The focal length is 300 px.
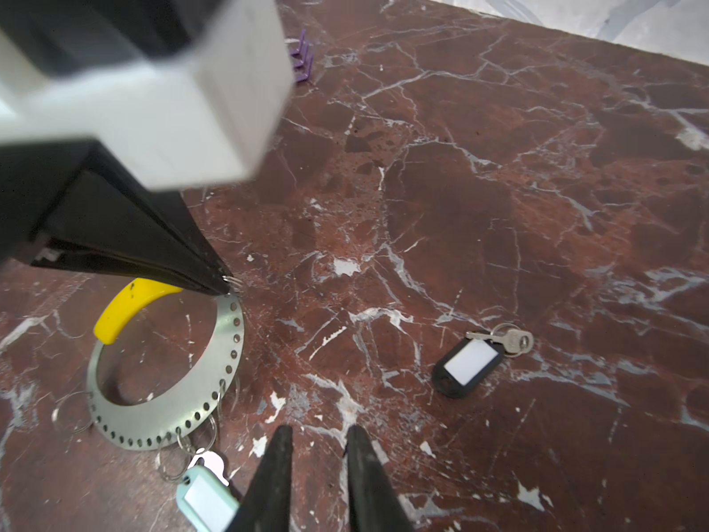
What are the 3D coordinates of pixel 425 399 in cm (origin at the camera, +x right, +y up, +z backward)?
(4.0, -7.4, -18.2)

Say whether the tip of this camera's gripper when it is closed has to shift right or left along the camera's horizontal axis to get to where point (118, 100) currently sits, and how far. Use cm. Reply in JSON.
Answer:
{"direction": "left", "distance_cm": 1.9}

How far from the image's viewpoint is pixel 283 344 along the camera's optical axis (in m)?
0.200

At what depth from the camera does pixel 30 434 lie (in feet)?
0.563

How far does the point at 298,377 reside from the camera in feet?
0.621

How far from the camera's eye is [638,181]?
0.847 ft

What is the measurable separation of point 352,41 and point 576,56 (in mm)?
248

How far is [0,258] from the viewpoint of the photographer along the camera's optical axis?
0.208 ft

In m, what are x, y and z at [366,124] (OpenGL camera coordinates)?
(0.010, 0.136, -0.312)

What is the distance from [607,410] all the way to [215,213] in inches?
11.79

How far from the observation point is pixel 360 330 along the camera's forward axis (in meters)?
0.204

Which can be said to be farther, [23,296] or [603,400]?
[23,296]

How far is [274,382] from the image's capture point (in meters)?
0.188

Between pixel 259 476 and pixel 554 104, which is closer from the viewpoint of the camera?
pixel 259 476

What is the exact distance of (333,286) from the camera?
0.723ft

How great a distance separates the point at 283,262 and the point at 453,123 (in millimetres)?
208

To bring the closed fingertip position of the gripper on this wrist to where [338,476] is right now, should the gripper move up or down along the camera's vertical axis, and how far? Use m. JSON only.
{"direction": "down", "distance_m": 0.057}

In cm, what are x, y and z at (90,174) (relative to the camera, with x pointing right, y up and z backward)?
(-8.1, 2.6, -8.2)

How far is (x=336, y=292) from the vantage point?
0.218 m

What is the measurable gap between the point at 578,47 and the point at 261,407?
45.0 centimetres

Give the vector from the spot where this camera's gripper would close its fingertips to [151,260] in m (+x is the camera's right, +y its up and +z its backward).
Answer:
(-0.063, 0.053, -0.011)

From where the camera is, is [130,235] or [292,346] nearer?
[130,235]

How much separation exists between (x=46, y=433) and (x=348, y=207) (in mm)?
263

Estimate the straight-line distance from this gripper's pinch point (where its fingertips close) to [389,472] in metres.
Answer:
0.095

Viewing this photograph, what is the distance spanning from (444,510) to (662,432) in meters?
0.118

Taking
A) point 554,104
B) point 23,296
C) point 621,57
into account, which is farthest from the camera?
point 621,57

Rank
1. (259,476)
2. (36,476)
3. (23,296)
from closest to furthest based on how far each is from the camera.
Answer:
1. (259,476)
2. (36,476)
3. (23,296)
